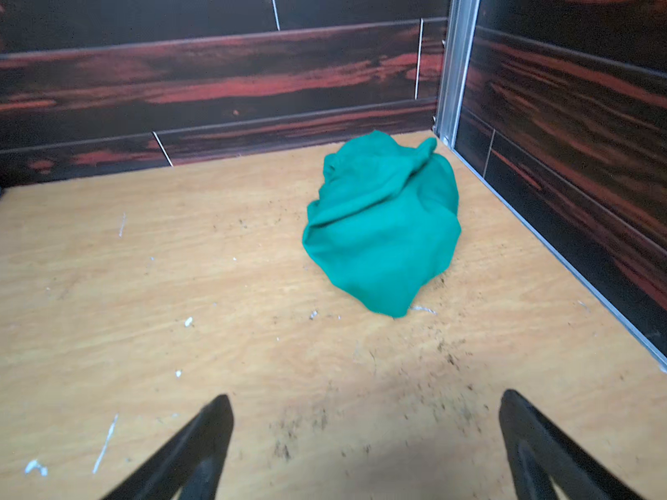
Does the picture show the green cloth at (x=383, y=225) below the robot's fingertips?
No.
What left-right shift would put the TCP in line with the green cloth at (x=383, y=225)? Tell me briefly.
Close to 2.5 centimeters right.
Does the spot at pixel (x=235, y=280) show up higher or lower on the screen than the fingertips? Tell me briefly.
The spot at pixel (x=235, y=280) is higher in the photo.
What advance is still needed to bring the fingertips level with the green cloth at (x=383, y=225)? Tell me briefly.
15.7 centimeters forward.
